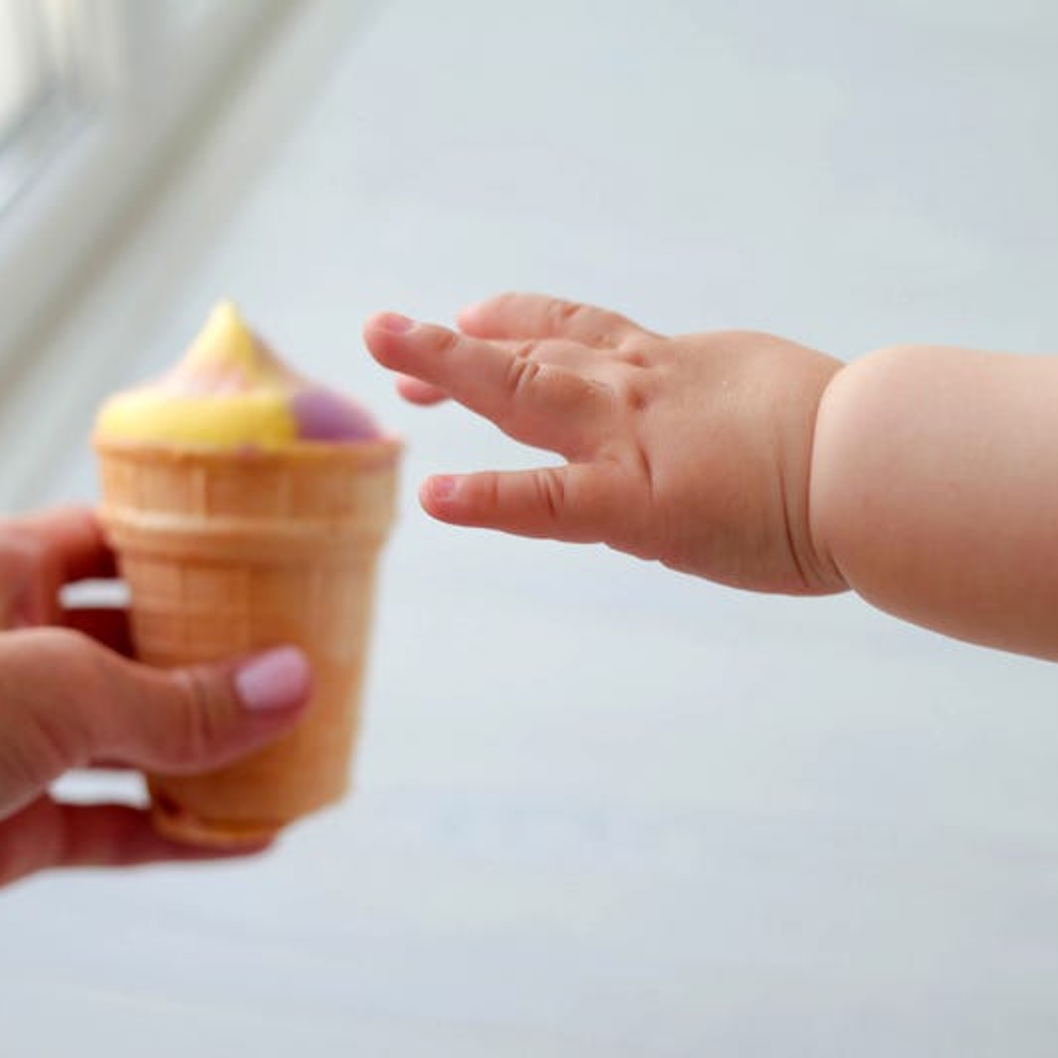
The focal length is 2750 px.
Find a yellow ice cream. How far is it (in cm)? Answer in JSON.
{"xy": [231, 397], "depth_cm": 63.1}
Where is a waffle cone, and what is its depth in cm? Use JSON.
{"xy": [253, 598], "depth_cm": 64.1}
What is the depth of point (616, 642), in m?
0.796
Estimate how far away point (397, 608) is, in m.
0.814
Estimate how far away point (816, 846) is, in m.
0.728
